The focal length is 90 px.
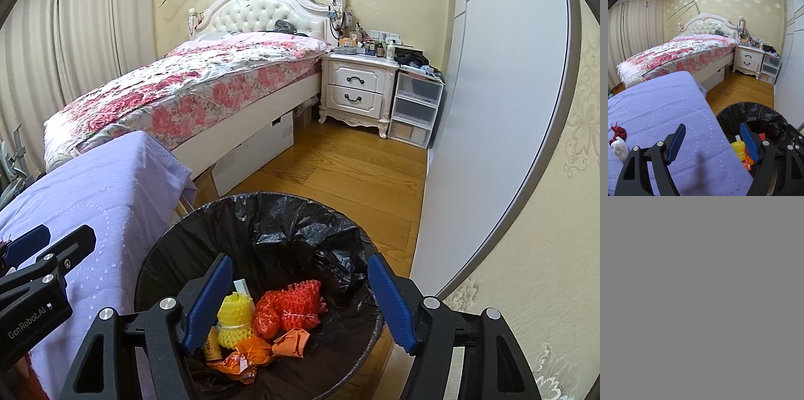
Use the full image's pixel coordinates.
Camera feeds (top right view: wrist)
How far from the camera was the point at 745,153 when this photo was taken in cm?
25.0

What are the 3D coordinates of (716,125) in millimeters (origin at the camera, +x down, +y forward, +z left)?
(53, 170, -20)

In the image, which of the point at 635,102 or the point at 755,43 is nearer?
the point at 635,102

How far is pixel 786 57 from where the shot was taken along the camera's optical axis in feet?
2.727

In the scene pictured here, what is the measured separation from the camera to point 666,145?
7.4 centimetres

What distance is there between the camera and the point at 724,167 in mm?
108

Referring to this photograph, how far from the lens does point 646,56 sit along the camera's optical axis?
0.817 m

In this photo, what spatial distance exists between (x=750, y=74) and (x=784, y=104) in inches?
46.47

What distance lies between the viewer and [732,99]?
1.152 m

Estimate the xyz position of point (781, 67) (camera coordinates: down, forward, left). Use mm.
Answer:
(-531, 1112, -1252)

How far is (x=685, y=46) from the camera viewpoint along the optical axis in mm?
893

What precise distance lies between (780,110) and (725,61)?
3.462 feet

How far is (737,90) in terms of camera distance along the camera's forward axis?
128.6 centimetres

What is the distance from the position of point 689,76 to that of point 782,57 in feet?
5.640

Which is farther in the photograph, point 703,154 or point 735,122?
point 735,122

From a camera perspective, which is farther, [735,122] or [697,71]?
[697,71]

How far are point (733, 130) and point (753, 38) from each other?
6.350ft
